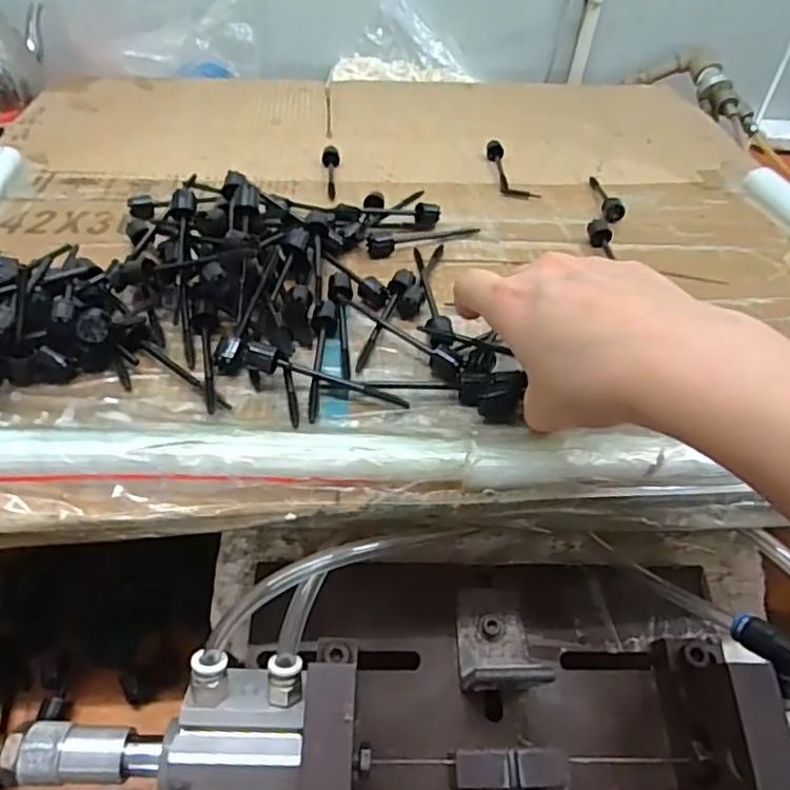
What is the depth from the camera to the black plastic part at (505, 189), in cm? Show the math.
Edges: (491, 140), (535, 198)
True size across the line of sight ≈ 6.3 cm
Apparent size = √((535 - 491)² + (198 - 140)²) = 73 px
Focal length ≈ 630 px
Depth = focal length · true size / apparent size = 630 · 6.3 / 73 = 54.4 cm
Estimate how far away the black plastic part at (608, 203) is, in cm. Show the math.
Edges: (594, 177), (614, 223)
True size across the line of sight ≈ 4.1 cm
Apparent size = √((614 - 594)² + (223 - 177)²) = 50 px
Depth = focal length · true size / apparent size = 630 · 4.1 / 50 = 51.7 cm
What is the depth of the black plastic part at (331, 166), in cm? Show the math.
Edges: (325, 147), (334, 199)
True size across the line of sight ≈ 4.4 cm
Apparent size = √((334 - 325)² + (199 - 147)²) = 53 px
Depth = focal length · true size / apparent size = 630 · 4.4 / 53 = 52.3 cm
